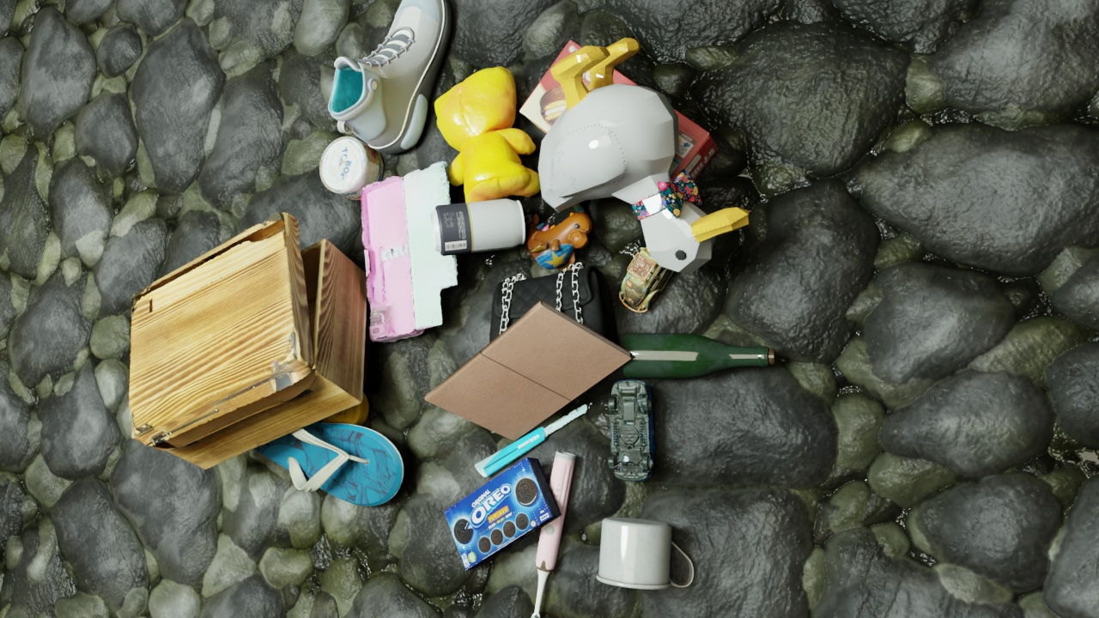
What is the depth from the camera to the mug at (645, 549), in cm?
90.1
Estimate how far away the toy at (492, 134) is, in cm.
105.7
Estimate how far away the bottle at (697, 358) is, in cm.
91.9
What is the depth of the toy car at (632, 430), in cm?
93.9
